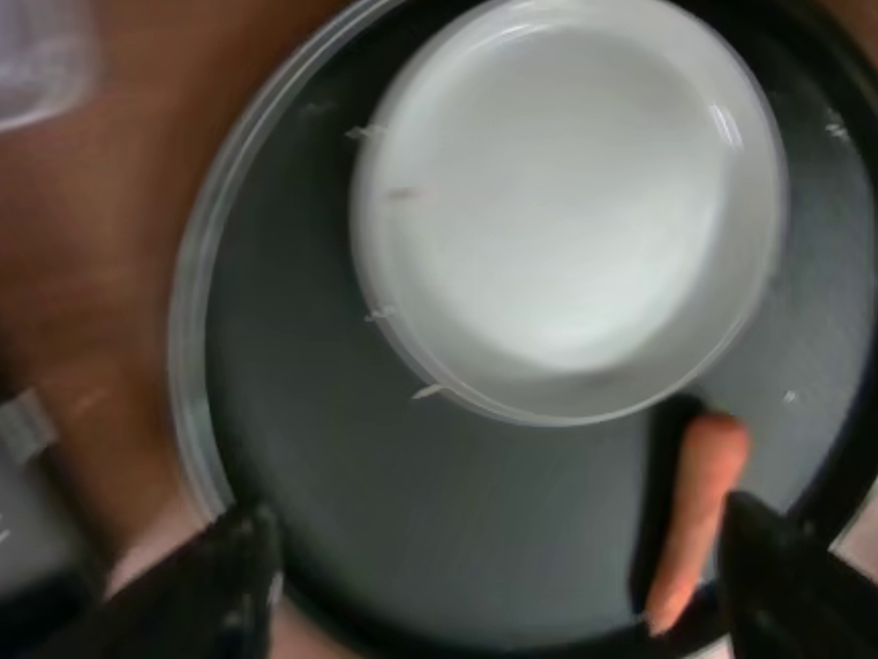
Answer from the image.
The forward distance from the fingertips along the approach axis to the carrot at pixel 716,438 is 18.4 centimetres.
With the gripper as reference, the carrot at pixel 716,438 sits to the right.
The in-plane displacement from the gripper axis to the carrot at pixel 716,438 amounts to 10.2 centimetres right and 12.9 centimetres down.
